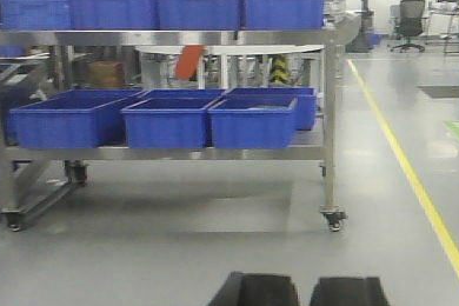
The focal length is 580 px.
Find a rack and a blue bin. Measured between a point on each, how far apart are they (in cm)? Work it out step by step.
Rack: at (316, 145), depth: about 244.1 cm
Blue bin: at (268, 10), depth: about 232.1 cm
Gap across the image: about 56.8 cm
Depth gap = 244.1 - 232.1 = 12.0 cm
Distance = sqrt(gap across the image^2 + depth gap^2) = sqrt(56.8^2 + 12.0^2) = 58.1 cm
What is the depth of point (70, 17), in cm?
231.0
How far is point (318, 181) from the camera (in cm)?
318.0
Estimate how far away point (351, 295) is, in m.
0.096
